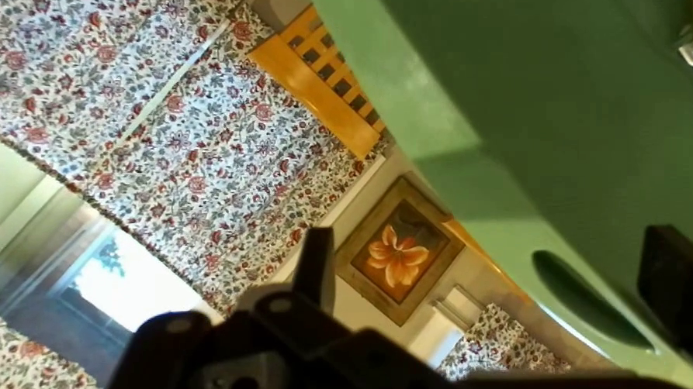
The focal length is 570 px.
[request] Tell me the distance from the viewpoint to the spot at pixel <43, 129>. Use m.
[reply] 1.61
[request] between the spot at pixel <24, 275> and the spot at pixel <138, 339> which is further from camera
[reply] spot at pixel <24, 275>
[request] Determine the distance from the spot at pixel <528, 330> to the spot at pixel <138, 339>. Use m.
[reply] 1.92
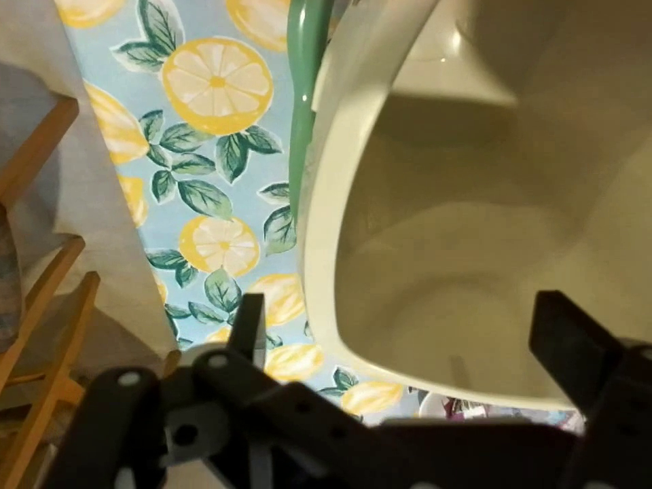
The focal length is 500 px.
[request] Tell me the distance from the viewpoint to the spot at pixel <649, 419>. Use m.
[reply] 0.09
[request] between the spot at pixel <142, 335> and the spot at pixel <345, 450> which is further from camera
[reply] spot at pixel <142, 335>
[request] Determine the distance from the spot at pixel <190, 51> to the spot at pixel <248, 334>. Use m.
[reply] 0.29
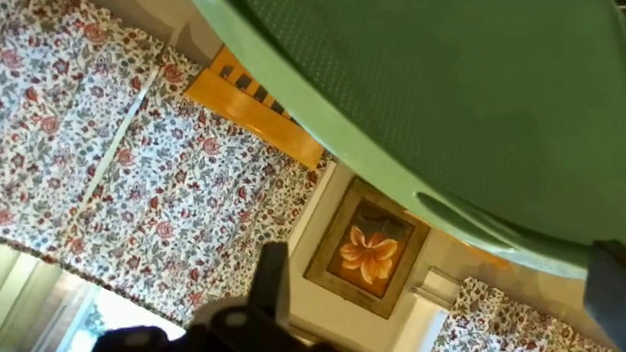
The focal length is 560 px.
[request] Tell me the distance from the viewpoint to the spot at pixel <141, 141>. Use m.
[reply] 1.72
[request] Determine the distance from the spot at pixel <325, 165> to the spot at pixel <234, 167>. Use m.
[reply] 0.29
